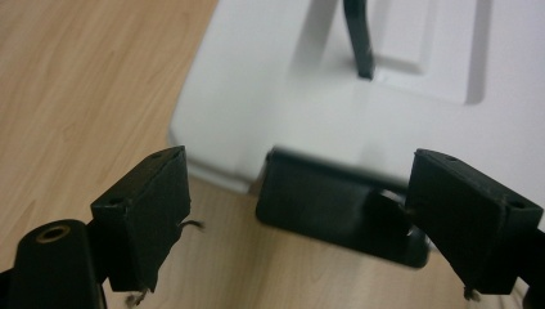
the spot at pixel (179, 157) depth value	9.2 centimeters
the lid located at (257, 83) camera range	13.3 centimeters
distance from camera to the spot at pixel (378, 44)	14.1 centimeters
